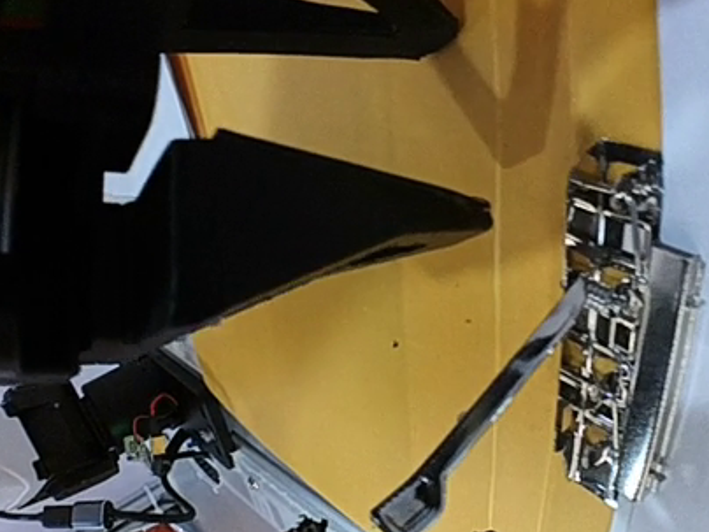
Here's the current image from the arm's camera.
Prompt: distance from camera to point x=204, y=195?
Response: approx. 0.067 m

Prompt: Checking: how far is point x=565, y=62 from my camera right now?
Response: approx. 0.110 m

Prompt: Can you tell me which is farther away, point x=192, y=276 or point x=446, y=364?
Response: point x=446, y=364

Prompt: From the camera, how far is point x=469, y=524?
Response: approx. 0.206 m

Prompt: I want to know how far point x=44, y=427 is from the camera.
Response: approx. 0.375 m

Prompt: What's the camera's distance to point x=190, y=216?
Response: approx. 0.066 m

